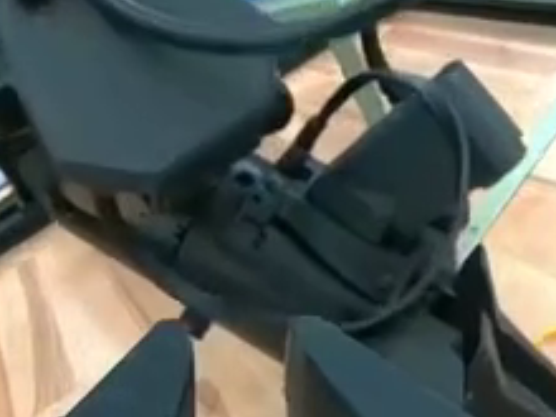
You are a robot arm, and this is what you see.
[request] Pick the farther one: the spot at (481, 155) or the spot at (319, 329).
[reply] the spot at (481, 155)
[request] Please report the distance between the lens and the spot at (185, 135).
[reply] 8.4 inches
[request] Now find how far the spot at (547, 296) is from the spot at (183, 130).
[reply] 12.0 inches
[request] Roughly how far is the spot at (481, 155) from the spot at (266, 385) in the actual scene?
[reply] 11.1 inches
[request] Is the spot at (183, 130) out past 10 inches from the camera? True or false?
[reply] false
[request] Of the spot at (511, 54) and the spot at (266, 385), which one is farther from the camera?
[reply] the spot at (511, 54)
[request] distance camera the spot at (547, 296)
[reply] 18.1 inches
